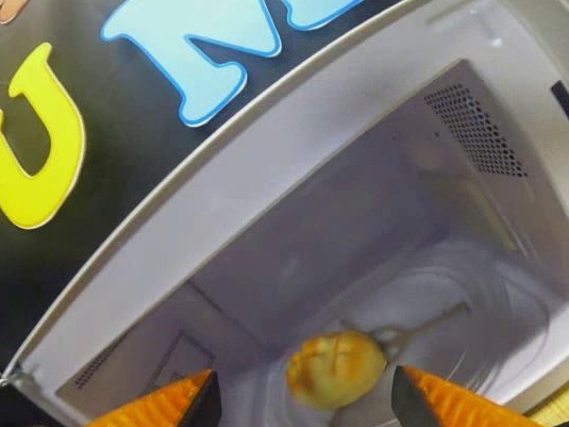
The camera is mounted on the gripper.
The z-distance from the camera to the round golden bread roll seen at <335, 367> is 8.0 inches.
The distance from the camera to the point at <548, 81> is 3.7 inches.
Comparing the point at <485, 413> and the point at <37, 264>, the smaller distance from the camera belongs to the point at <485, 413>.
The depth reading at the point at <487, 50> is 3.8 inches.
